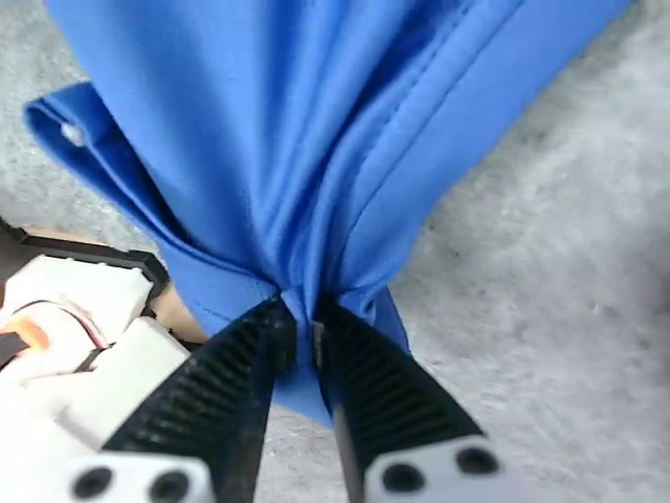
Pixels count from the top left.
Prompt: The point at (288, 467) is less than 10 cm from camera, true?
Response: no

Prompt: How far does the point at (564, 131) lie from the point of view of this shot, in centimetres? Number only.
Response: 12.3

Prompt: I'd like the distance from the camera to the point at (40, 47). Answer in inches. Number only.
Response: 5.8

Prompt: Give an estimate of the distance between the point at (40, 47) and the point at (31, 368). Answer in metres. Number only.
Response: 0.139

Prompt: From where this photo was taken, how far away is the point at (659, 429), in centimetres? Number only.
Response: 17.7

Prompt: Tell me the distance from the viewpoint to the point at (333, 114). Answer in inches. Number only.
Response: 4.6

